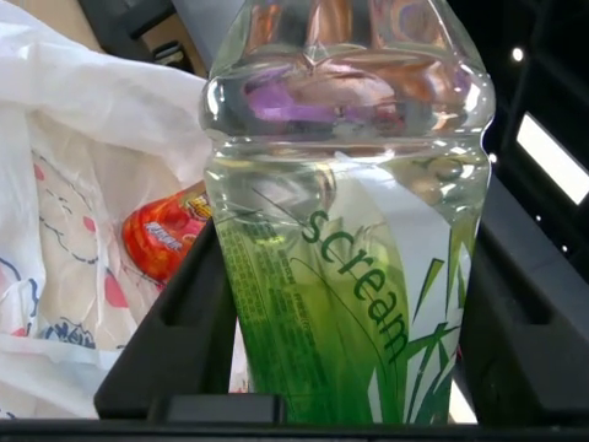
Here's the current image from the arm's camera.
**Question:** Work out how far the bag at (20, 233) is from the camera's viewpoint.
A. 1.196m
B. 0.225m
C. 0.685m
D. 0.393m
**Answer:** B

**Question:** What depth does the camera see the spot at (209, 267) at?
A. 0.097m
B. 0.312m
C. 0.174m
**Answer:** A

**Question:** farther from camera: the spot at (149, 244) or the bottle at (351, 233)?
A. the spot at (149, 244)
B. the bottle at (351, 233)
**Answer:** A

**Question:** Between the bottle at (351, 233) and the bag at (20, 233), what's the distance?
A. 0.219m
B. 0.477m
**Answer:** A

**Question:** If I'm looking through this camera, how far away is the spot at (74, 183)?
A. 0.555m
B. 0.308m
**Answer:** B

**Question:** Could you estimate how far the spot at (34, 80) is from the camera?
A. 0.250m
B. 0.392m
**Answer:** A

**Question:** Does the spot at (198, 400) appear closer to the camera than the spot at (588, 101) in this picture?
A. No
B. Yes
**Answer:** B

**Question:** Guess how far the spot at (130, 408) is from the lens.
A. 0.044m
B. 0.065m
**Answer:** B

